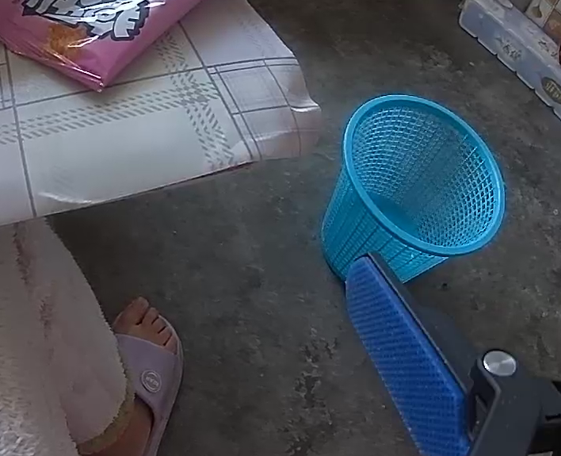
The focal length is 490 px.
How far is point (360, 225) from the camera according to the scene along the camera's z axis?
631 millimetres

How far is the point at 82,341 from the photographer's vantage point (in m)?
0.33

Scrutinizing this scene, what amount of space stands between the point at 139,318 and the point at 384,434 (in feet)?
1.33

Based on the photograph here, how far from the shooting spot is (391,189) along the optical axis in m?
0.83

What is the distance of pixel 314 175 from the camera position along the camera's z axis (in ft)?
2.88

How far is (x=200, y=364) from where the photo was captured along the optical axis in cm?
66.6

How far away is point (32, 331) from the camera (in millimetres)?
232

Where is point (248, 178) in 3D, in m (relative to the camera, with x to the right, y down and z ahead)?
(-0.055, -0.086, 0.837)

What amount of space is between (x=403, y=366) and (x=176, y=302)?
635 mm

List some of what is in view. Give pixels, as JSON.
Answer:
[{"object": "blue mesh basket", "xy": [417, 188]}]

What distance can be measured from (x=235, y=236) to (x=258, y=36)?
20.56 inches

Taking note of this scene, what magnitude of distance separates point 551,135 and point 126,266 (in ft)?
3.59

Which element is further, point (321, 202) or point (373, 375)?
point (321, 202)

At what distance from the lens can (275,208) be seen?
2.697ft

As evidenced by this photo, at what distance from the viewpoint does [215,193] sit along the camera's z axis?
2.644 ft

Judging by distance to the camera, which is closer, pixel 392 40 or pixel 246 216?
pixel 246 216

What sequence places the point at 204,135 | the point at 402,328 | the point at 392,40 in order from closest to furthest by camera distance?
the point at 402,328
the point at 204,135
the point at 392,40

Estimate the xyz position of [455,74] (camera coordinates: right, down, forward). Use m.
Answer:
(0.462, -0.356, 1.149)
